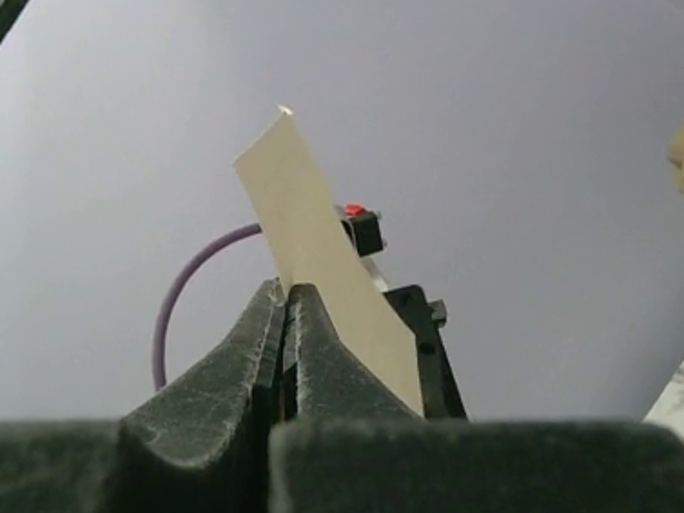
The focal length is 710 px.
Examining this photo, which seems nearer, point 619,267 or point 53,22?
point 53,22

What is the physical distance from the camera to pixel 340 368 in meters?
0.096

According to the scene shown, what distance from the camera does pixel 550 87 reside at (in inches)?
35.44

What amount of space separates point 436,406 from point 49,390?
71.1cm

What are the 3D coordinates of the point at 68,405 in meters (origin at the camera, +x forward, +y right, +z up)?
(0.896, -0.345, -0.186)

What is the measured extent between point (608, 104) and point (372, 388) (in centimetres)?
90.8

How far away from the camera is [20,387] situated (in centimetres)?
89.0

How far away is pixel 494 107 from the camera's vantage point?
0.900m

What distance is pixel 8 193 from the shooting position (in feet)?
2.841

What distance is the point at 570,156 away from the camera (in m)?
0.910

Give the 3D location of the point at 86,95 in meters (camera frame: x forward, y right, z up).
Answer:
(0.865, -0.320, 0.202)

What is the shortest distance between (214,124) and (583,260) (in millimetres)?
500

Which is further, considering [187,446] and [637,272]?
[637,272]

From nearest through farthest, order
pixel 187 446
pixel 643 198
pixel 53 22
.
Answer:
1. pixel 187 446
2. pixel 53 22
3. pixel 643 198

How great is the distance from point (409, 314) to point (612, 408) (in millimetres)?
688

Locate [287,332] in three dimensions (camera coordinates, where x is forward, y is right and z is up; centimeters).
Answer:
(11.3, -0.9, -1.2)

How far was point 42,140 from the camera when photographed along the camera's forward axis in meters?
0.865

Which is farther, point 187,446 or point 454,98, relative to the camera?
point 454,98

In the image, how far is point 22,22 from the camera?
854mm

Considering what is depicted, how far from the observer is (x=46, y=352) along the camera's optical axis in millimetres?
886

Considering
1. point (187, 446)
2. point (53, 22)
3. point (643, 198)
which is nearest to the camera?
point (187, 446)

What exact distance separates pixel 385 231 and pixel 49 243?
1.381ft

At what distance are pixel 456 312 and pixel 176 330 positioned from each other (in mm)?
354
